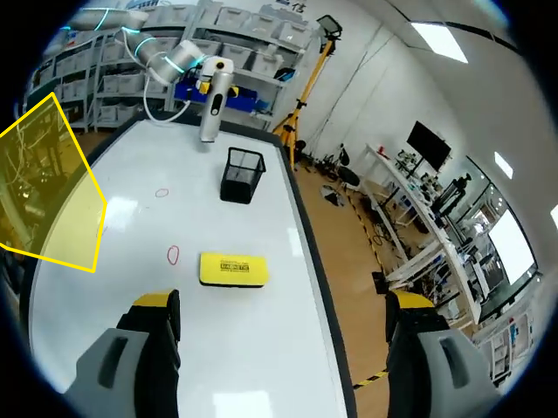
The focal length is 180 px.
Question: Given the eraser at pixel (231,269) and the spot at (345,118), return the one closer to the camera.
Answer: the eraser at pixel (231,269)

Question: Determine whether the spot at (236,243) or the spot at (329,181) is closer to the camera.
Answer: the spot at (236,243)

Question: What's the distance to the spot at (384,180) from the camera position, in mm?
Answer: around 3413 mm

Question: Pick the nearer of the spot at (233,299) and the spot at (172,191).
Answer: the spot at (233,299)

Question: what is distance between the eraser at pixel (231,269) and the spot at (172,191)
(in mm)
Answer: around 226 mm

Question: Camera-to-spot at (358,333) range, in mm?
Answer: around 1060 mm

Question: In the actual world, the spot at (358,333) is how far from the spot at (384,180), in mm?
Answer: around 3262 mm

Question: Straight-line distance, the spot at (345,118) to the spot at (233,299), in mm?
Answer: around 2779 mm

